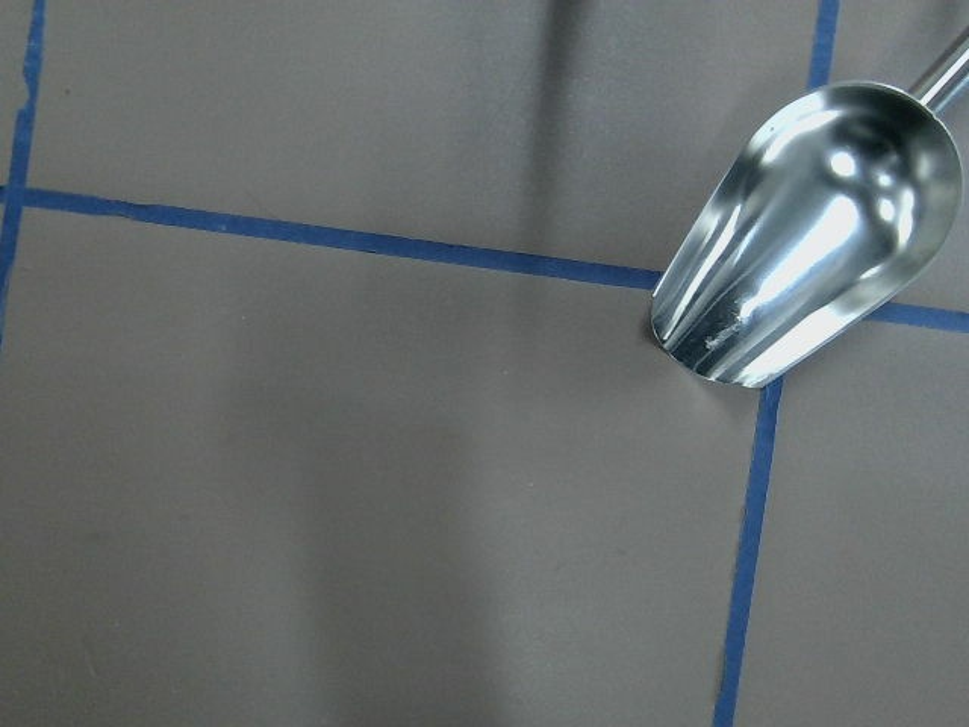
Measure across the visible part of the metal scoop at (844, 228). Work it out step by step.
Real size ≈ 9.6 cm
Edges: (766, 122), (893, 294)
Size in pixels = sqrt((893 - 766)^2 + (294 - 122)^2) = 214 px
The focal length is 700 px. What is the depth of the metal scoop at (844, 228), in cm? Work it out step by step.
Depth = focal length * real size / size in pixels = 700 * 9.6 / 214 = 31.4 cm
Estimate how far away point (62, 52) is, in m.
0.365
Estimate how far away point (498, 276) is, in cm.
35.6
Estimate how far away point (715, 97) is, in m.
0.350
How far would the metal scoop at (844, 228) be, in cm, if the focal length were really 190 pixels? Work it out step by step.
Depth = focal length * real size / size in pixels = 190 * 9.6 / 214 = 8.5 cm
